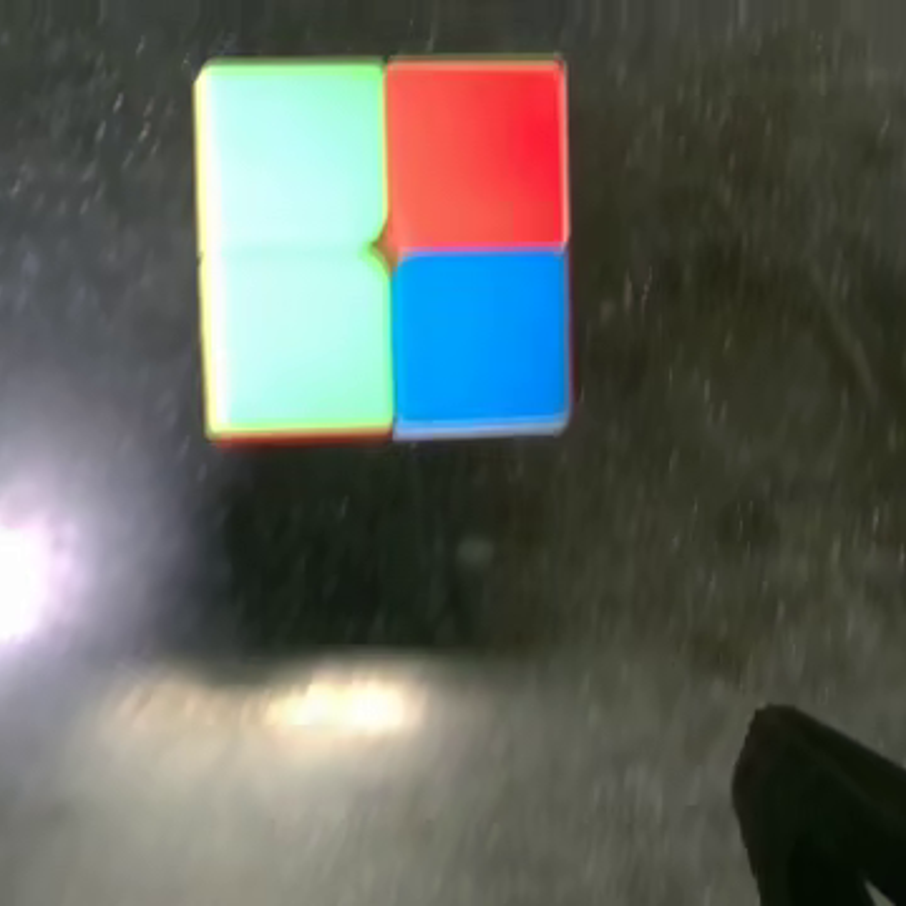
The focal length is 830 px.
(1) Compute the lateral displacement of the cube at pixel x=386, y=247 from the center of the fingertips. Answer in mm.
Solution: right: 4 mm
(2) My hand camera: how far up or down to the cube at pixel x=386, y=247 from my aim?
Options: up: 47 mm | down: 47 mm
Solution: up: 47 mm
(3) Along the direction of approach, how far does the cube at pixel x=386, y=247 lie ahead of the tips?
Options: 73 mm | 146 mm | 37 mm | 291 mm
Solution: 37 mm
